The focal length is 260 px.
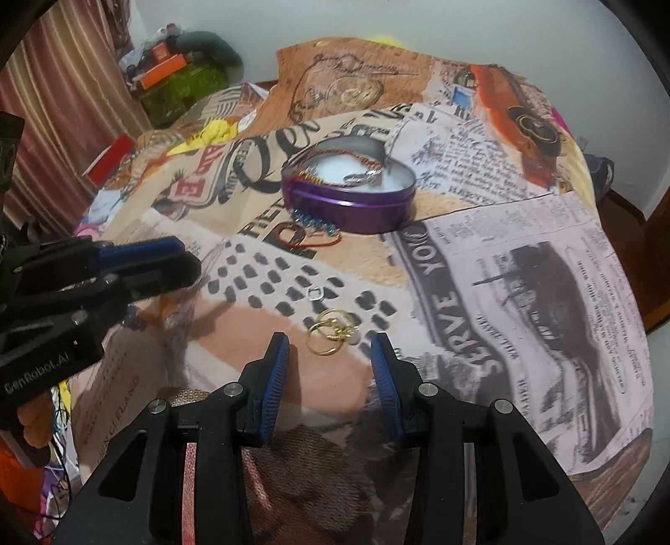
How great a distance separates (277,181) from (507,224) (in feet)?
0.709

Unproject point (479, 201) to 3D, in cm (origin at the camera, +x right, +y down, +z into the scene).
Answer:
(13.4, -6.6, 19.2)

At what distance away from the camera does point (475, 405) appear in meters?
0.069

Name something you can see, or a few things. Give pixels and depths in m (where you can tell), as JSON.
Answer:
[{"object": "small silver square ring", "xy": [315, 293]}, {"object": "purple heart-shaped tin", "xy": [377, 214], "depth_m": 0.173}]

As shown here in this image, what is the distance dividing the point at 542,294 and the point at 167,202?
1.209 ft

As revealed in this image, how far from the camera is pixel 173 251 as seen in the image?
4.63 inches

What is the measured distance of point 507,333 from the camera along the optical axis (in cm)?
11.9

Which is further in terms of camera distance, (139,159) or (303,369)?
(139,159)

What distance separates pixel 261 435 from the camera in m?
0.064

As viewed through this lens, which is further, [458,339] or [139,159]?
[139,159]

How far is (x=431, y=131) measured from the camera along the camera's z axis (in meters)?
0.242

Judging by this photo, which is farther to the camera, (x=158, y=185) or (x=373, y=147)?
(x=158, y=185)

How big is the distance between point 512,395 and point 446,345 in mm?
48

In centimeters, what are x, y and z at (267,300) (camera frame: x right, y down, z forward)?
(-3.5, 1.4, 15.2)

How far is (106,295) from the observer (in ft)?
0.250

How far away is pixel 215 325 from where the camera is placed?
0.138 meters

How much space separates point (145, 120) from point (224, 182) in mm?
1703

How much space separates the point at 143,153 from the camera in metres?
0.685
